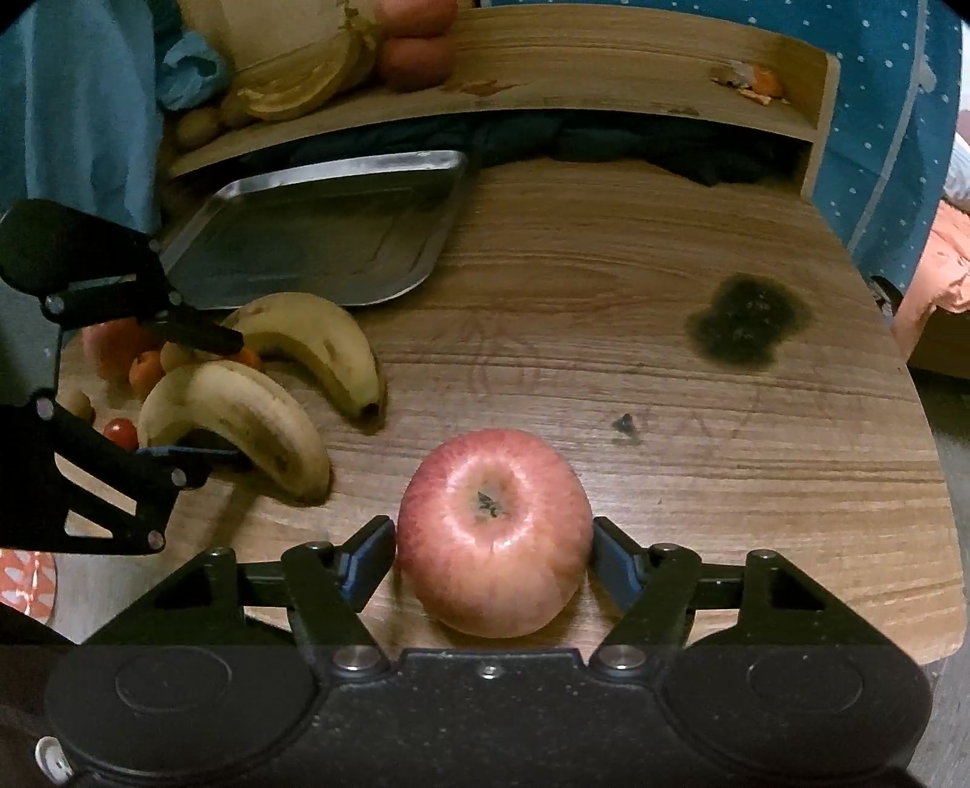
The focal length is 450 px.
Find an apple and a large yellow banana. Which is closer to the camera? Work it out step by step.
Apple: at (496, 515), depth ≈ 11.0 cm
Large yellow banana: at (230, 400), depth ≈ 17.1 cm
Comparison: 11.0 < 17.1
Closer to the camera: apple
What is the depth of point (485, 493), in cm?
11.4
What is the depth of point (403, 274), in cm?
26.5
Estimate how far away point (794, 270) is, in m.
0.23
